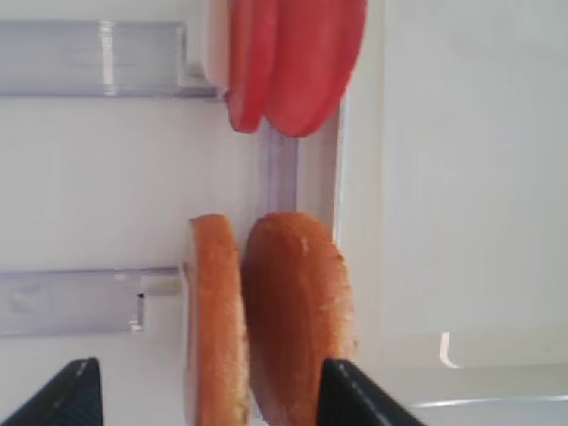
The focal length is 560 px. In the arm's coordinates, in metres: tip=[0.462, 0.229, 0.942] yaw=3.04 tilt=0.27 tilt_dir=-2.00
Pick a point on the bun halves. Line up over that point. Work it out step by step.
Bun halves: pixel (266, 328)
Going straight down, the gripper lands at: (188, 306)
Gap right in the image ≈ 0.034 m
Gap up in the image ≈ -0.017 m
Image right, in the arm's axes = (cos(yaw), sin(yaw)) = (cos(3.04), sin(3.04)) = (-0.995, 0.101)
Image up, in the arm's axes = (-sin(yaw), cos(yaw)) = (-0.101, -0.995)
Move = gap right × image right + gap up × image up = 0.034 × (-0.995, 0.101) + (-0.017) × (-0.101, -0.995) = (-0.032, 0.020) m
New position = tip + move = (0.462, 0.229) + (-0.032, 0.020) = (0.430, 0.249) m
Length of the move = √((-0.032)² + 0.020²) = 0.038 m
Lined up already (within 0.02 m)? 0.038 ≥ 0.02, so no
